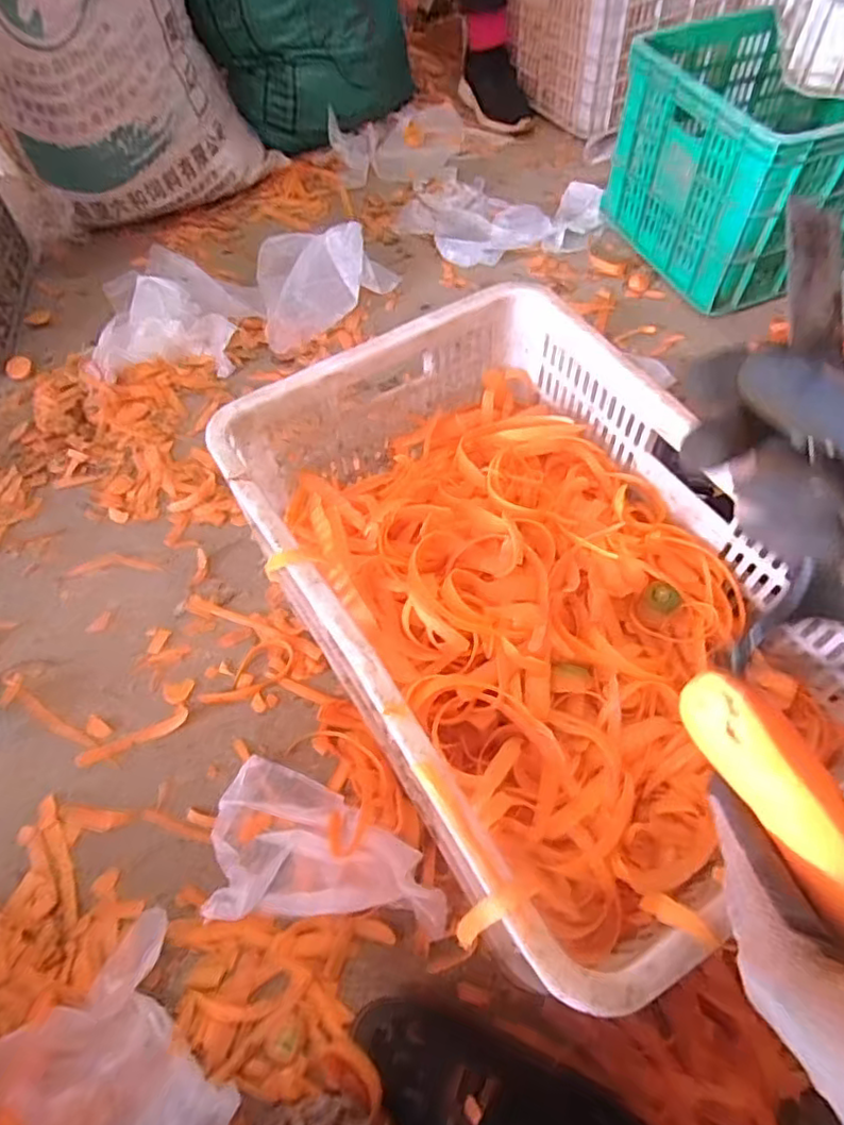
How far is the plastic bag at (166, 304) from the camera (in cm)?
98.5
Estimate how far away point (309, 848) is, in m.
0.583
